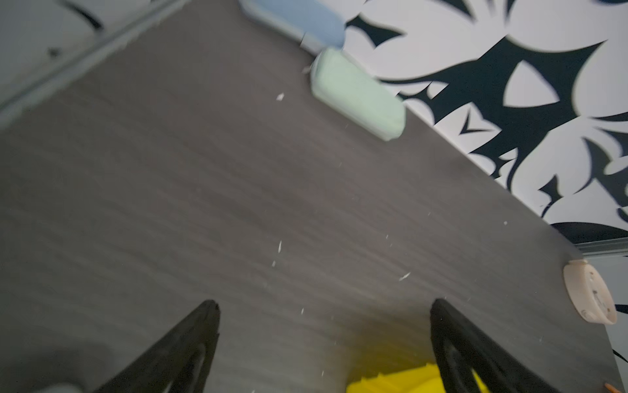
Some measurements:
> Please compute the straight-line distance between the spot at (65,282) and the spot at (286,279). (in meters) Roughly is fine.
Straight line: 0.17 m.
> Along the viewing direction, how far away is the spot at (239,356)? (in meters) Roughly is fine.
0.19 m, roughly.
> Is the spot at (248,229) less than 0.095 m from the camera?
No
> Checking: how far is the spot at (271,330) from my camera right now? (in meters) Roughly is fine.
I'd say 0.21 m.
